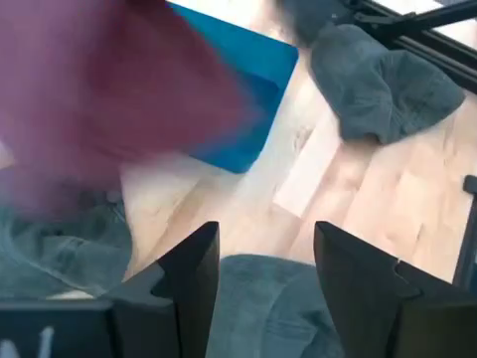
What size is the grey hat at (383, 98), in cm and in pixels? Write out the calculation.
Actual size ≈ 22.0 cm
Edge pixels: (311, 63), (434, 123)
Size in pixels = sqrt((434 - 311)^2 + (123 - 63)^2) = 137 px
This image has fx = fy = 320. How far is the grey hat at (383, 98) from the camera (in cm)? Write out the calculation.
Depth = focal length * actual size / size in pixels = 320 * 22.0 / 137 = 51.4 cm
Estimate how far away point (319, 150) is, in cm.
47.8
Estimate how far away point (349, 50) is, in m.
0.515
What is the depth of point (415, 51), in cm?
58.4
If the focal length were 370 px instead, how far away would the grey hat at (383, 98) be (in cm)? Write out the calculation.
Depth = focal length * actual size / size in pixels = 370 * 22.0 / 137 = 59.4 cm
